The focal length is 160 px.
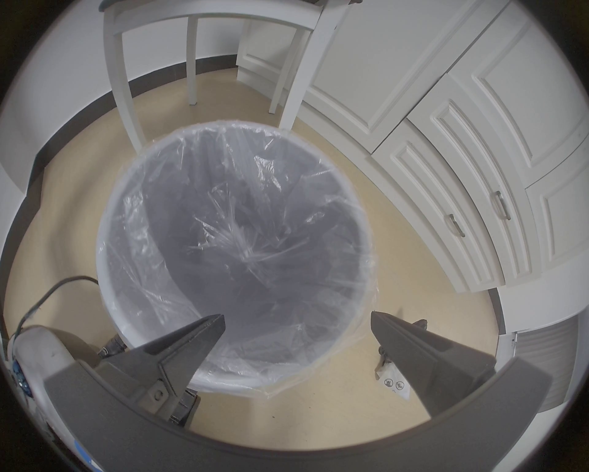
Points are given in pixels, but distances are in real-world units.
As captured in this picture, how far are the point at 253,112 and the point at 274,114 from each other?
8.7 centimetres

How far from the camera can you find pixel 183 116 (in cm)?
41.5

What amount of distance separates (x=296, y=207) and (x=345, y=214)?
5.6 centimetres

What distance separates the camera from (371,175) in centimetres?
55.7

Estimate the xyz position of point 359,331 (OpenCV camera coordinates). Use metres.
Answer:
(0.167, 0.239, 0.348)

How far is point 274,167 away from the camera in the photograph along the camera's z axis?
0.544ft

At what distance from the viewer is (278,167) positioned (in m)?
0.17

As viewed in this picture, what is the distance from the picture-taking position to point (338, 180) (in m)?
0.15

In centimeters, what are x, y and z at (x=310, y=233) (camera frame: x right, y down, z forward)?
(1.8, -0.3, 17.6)

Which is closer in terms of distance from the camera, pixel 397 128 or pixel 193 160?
pixel 193 160

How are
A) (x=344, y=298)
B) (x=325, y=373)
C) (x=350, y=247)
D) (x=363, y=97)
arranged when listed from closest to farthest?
(x=344, y=298), (x=350, y=247), (x=325, y=373), (x=363, y=97)

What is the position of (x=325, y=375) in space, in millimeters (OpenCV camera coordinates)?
(70, 314, 286)

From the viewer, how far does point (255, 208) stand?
0.20 metres

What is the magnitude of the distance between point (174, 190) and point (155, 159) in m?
0.04

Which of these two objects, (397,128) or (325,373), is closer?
(325,373)

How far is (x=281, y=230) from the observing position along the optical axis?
0.20 m

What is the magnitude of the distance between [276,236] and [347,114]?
0.53m

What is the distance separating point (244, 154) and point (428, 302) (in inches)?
28.29

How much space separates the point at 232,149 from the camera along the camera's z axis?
149mm

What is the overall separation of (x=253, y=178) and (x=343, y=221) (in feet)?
0.36

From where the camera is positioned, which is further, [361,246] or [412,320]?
[412,320]

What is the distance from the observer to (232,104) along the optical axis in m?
0.51

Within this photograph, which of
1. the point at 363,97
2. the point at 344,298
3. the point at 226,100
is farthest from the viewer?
the point at 226,100
